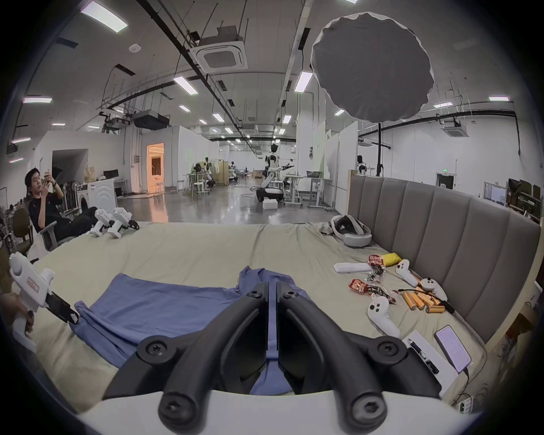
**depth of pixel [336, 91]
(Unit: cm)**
83.2 cm

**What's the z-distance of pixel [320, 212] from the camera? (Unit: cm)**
340.7 cm

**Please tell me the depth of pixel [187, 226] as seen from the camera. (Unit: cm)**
94.7 cm

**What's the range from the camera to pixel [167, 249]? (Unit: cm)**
63.3 cm

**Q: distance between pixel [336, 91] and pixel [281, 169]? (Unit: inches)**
128.0 in

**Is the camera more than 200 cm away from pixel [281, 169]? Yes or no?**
yes

